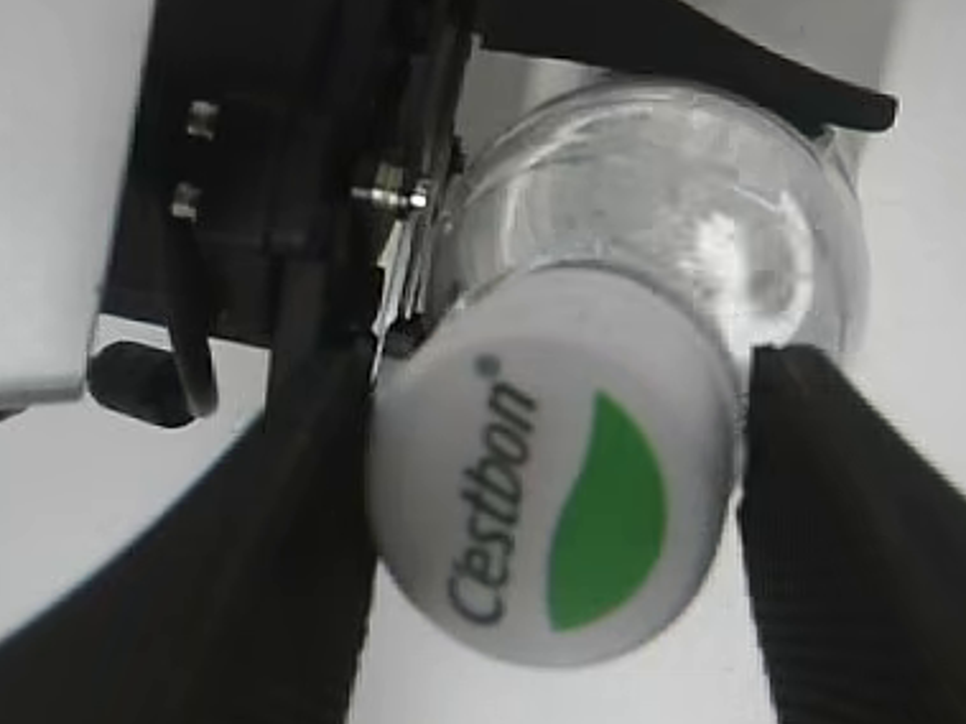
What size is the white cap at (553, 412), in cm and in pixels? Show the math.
True span ≈ 3.2 cm
Endpoints: (553, 268), (553, 664)
Apparent span = 664 − 268 = 396 px
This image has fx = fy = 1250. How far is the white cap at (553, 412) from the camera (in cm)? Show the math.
Distance from the camera = focal length × true span ÷ apparent span = 1250 × 3.2 ÷ 396 = 10.1 cm
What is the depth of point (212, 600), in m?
0.077
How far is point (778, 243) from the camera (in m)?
0.161
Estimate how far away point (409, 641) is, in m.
0.312
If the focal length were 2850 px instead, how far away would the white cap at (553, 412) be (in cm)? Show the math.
Distance from the camera = focal length × true span ÷ apparent span = 2850 × 3.2 ÷ 396 = 23.0 cm
